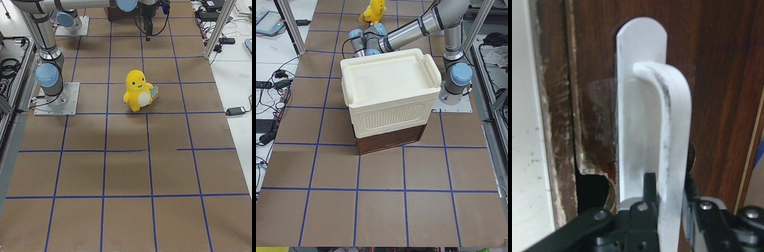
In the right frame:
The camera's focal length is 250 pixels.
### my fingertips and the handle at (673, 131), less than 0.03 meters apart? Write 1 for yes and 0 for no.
0

